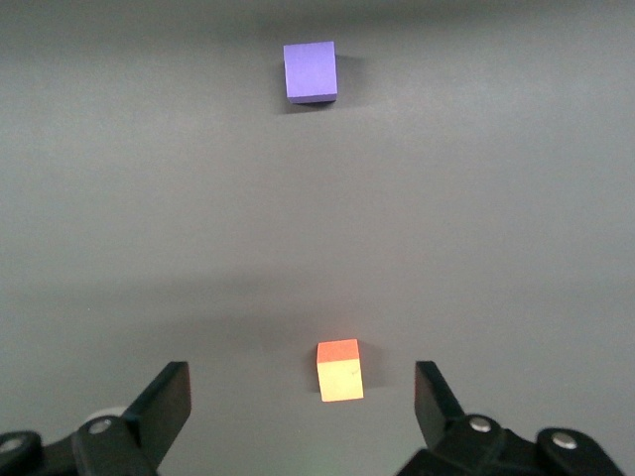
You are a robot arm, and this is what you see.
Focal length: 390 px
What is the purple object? a small block
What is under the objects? a plain grey surface
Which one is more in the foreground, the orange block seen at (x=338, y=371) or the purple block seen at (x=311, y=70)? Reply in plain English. It's the purple block.
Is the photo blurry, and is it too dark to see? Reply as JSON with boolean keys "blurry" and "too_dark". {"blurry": false, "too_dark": false}
